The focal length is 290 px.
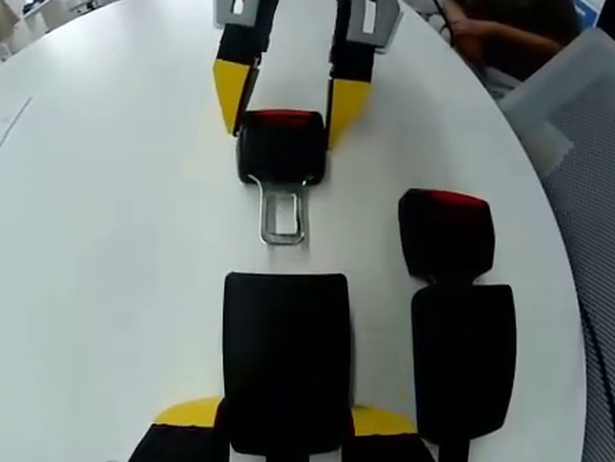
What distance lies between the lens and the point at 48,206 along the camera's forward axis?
0.153 m

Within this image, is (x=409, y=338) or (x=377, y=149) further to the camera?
(x=377, y=149)

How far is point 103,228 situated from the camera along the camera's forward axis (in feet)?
0.488

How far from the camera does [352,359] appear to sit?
13.0 cm

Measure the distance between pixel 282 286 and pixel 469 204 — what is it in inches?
4.28

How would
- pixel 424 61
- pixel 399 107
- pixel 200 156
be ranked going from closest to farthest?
pixel 200 156 → pixel 399 107 → pixel 424 61

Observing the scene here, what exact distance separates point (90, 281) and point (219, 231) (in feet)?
0.278

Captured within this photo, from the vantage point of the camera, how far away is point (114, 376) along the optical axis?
0.369 ft

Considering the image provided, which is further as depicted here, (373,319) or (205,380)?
(373,319)

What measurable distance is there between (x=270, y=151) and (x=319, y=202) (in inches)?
1.59

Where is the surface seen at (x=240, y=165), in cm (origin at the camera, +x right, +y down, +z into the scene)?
(-3.7, -3.8, 15.9)

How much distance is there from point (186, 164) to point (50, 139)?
16.8cm

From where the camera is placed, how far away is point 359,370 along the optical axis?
12.8cm

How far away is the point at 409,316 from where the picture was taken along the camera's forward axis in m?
0.142

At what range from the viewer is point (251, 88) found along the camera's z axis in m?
0.163

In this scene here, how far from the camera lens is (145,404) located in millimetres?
109

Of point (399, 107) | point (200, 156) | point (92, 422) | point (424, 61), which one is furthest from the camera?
point (424, 61)

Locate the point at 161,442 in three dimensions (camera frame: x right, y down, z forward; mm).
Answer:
(-42, 61, 60)

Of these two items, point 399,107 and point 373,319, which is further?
point 399,107

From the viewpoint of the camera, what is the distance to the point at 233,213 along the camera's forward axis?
15.9 cm

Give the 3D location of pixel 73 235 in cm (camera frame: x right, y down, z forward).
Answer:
(-15.0, -0.2, 14.5)

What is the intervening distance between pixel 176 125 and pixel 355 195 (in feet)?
0.448

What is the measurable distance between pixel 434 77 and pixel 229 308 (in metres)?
0.286
